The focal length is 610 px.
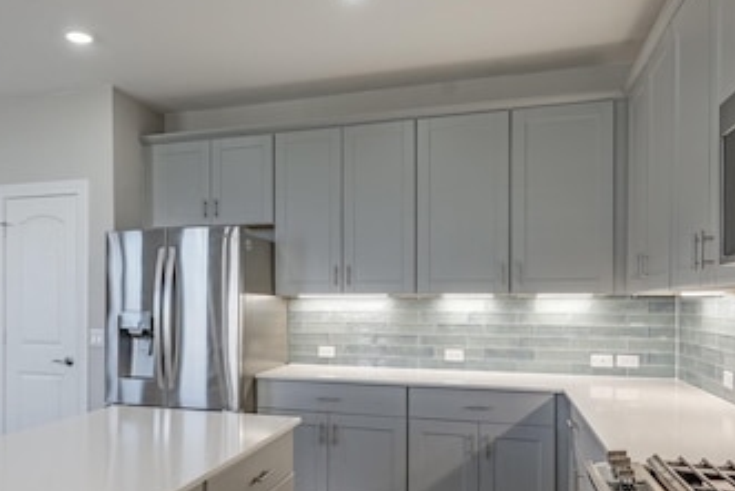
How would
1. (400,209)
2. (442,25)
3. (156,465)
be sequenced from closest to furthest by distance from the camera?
(156,465)
(442,25)
(400,209)

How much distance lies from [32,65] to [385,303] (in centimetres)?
259

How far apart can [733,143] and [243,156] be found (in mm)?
2908

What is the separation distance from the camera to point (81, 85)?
382cm

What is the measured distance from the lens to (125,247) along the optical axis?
365cm

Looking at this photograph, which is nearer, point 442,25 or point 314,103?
point 442,25

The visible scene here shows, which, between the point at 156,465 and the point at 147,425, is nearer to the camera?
the point at 156,465

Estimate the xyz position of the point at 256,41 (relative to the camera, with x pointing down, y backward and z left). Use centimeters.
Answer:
(-106, -327, 60)

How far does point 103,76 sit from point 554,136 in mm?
2678

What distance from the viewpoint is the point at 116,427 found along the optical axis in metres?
2.07

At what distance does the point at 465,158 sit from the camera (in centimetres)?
373

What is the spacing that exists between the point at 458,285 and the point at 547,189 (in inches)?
28.3

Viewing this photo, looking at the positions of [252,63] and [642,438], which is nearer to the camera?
[642,438]

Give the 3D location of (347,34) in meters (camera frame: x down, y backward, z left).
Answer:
(-1.06, -3.24, 0.13)

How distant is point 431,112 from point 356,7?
970 mm

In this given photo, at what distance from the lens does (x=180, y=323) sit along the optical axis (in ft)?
11.5

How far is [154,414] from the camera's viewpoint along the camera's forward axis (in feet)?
7.63

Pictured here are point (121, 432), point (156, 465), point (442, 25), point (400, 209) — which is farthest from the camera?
point (400, 209)

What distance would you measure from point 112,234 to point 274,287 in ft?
3.52

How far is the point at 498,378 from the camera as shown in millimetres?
3616

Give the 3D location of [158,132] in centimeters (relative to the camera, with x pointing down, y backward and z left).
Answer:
(-82, -439, 154)

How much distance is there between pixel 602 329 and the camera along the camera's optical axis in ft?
12.3

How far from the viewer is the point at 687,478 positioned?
1531 mm
